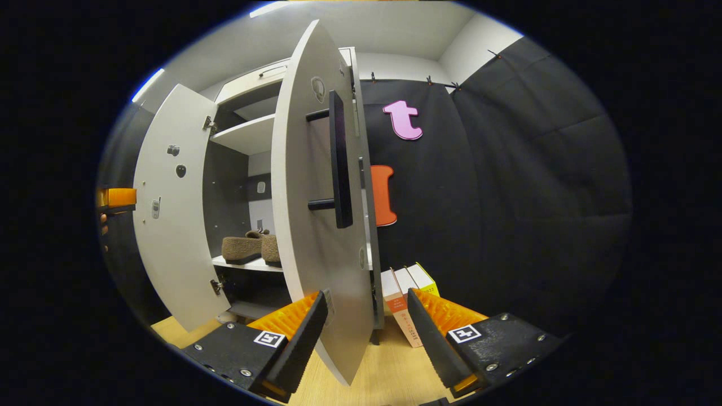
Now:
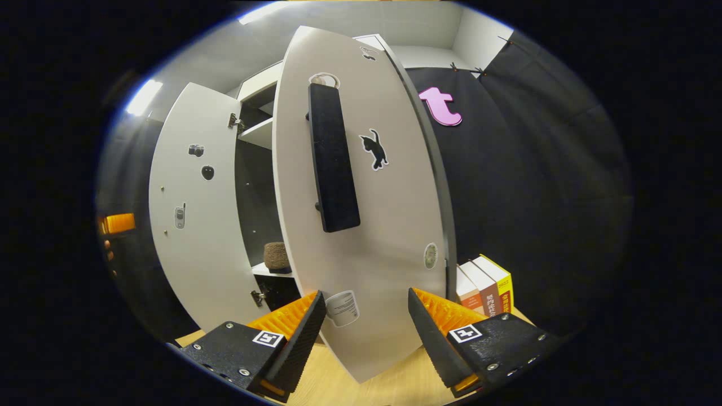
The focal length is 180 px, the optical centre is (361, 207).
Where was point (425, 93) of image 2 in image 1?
[391, 107]
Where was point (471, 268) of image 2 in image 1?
[403, 274]
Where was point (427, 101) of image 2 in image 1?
[391, 114]
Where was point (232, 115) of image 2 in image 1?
[208, 117]
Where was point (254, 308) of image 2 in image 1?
[214, 297]
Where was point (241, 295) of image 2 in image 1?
[203, 284]
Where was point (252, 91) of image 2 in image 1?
[232, 95]
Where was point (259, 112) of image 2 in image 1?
[232, 115]
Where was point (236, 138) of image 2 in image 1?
[208, 140]
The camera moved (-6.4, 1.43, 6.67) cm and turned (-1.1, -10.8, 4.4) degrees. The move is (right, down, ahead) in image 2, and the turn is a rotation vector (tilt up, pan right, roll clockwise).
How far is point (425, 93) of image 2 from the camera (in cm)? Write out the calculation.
In image 1: (391, 107)
Lens distortion: too large to triangulate
Estimated depth ≈ 73.9 cm
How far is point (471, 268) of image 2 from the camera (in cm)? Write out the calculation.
In image 1: (403, 274)
Lens distortion: too large to triangulate
Estimated depth ≈ 40.2 cm
